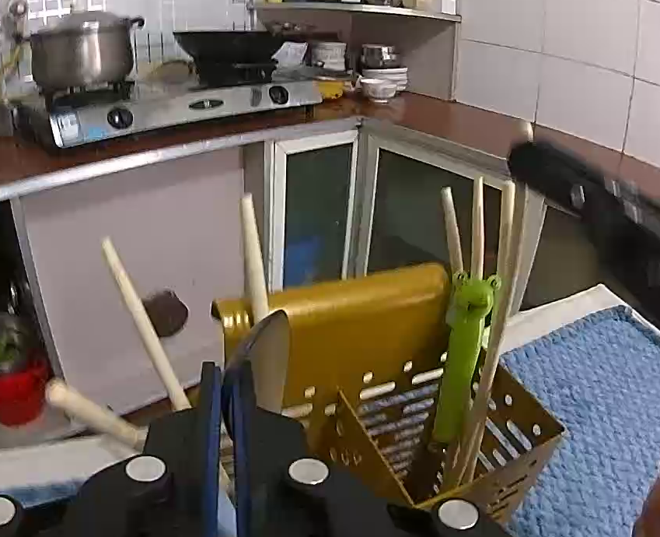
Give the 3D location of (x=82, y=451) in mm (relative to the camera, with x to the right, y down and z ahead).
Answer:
(-165, 129, 282)

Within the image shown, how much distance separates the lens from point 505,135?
4.085 feet

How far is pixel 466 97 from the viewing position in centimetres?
163.6

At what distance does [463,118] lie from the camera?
1.390 m

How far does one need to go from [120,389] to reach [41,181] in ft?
2.064

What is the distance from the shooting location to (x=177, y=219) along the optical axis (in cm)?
107.0

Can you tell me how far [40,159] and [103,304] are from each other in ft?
1.209

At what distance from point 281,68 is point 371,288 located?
1.407m

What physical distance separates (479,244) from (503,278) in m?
0.026

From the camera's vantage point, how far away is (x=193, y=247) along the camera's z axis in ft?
3.753

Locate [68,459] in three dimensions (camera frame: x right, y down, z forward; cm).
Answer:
(-17.1, 13.4, 27.3)

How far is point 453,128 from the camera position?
4.102 ft

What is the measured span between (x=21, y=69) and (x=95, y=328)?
76.7 cm

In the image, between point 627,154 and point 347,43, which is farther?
point 347,43

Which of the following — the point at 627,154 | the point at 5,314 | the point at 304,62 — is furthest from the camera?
the point at 304,62

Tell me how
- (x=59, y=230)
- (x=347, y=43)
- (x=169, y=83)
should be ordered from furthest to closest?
(x=347, y=43) > (x=169, y=83) > (x=59, y=230)

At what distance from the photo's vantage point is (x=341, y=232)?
1.435 meters

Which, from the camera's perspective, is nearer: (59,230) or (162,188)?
(59,230)

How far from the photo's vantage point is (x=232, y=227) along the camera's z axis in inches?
47.59

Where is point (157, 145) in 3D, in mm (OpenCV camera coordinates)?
(-343, -250, 905)

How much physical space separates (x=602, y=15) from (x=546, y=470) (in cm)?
142.5

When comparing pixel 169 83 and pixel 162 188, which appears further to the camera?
pixel 169 83

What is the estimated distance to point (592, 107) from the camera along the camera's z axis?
1307 mm
